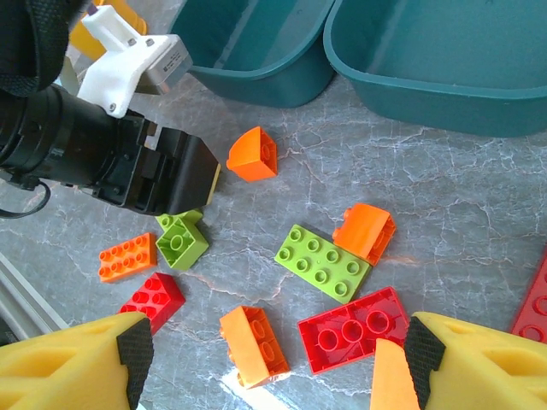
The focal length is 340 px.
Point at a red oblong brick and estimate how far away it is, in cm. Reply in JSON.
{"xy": [355, 328], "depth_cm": 20.2}
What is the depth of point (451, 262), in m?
0.206
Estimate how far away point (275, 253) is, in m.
0.261
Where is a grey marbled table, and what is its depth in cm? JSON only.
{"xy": [478, 213], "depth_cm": 20.8}
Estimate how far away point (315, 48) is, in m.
0.240
